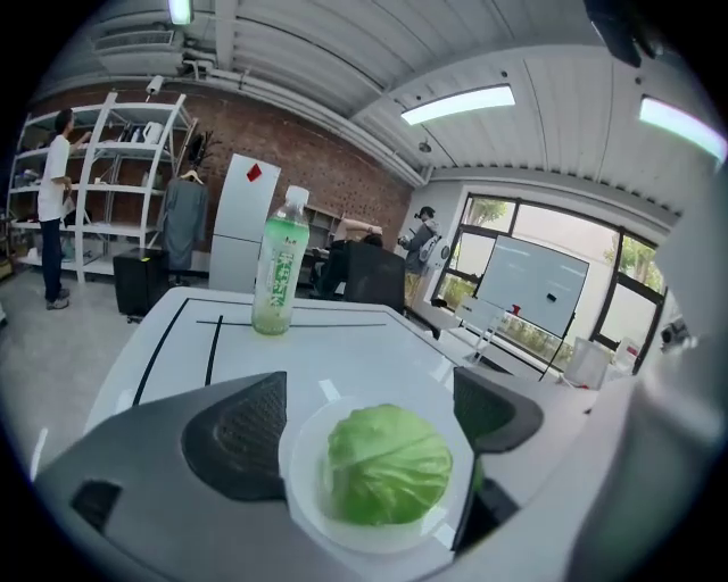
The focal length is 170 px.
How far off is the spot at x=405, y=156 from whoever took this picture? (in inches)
104.3in
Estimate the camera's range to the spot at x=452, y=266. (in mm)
2923mm
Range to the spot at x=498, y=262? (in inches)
72.9in
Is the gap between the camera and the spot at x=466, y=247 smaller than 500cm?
Yes
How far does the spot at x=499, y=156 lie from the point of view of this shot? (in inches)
66.9in
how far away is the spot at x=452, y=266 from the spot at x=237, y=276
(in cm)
327.4cm
